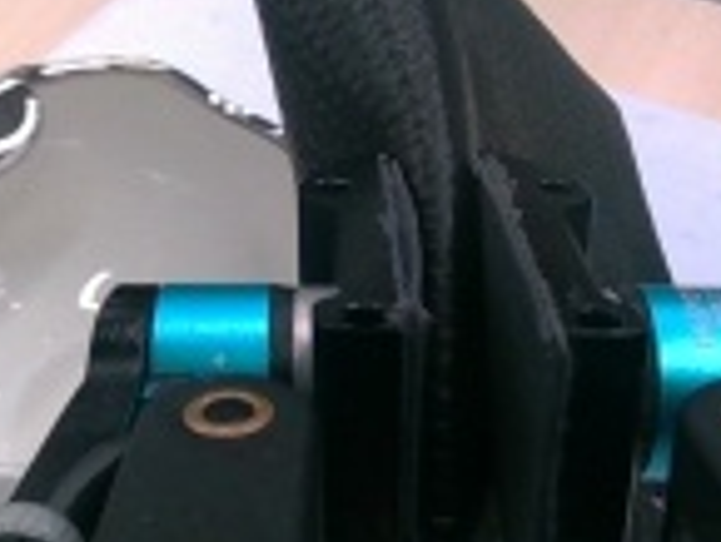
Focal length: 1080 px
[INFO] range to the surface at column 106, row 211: 269 mm.
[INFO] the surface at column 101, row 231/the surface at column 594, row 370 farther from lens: The surface at column 101, row 231.
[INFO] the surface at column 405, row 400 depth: 85 mm.
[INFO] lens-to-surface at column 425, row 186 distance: 113 mm.
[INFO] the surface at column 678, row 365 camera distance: 82 mm.
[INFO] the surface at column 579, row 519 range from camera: 85 mm.
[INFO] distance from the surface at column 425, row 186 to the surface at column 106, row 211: 172 mm.
